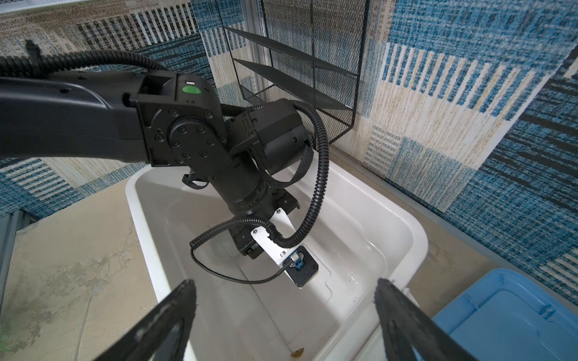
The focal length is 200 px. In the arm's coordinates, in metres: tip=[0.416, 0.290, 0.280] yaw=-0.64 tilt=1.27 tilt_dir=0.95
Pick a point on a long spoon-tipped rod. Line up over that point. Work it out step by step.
Long spoon-tipped rod: at (275, 322)
Spot straight below the gripper: below the picture
Gap right in the picture ≈ -0.030 m
Gap up in the picture ≈ 0.047 m
Picture right, in the arm's axes = (cos(yaw), sin(yaw)) = (cos(-0.64), sin(-0.64)) = (0.802, -0.597)
Picture up, in the arm's axes = (-sin(yaw), cos(yaw)) = (0.597, 0.802)
Move = gap right × picture right + gap up × picture up = -0.030 × (0.802, -0.597) + 0.047 × (0.597, 0.802) = (0.004, 0.056) m
New position = tip + move = (0.416, 0.290) + (0.004, 0.056) = (0.420, 0.346) m
Distance to move = √(0.004² + 0.056²) = 0.056 m
Lined up before the move (within 0.02 m)? 0.056 ≥ 0.02, so no
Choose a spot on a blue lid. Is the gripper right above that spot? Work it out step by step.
Blue lid: at (506, 319)
Spot straight below the gripper: below the picture
Gap right in the picture ≈ 0.297 m
Gap up in the picture ≈ 0.040 m
Picture right, in the arm's axes = (cos(yaw), sin(yaw)) = (cos(-0.64), sin(-0.64)) = (0.802, -0.597)
Picture up, in the arm's axes = (-sin(yaw), cos(yaw)) = (0.597, 0.802)
Move = gap right × picture right + gap up × picture up = 0.297 × (0.802, -0.597) + 0.040 × (0.597, 0.802) = (0.262, -0.145) m
New position = tip + move = (0.416, 0.290) + (0.262, -0.145) = (0.678, 0.145) m
Distance to move = √(0.262² + (-0.145)²) = 0.299 m
Lined up (within 0.02 m)? 0.299 ≥ 0.02, so no
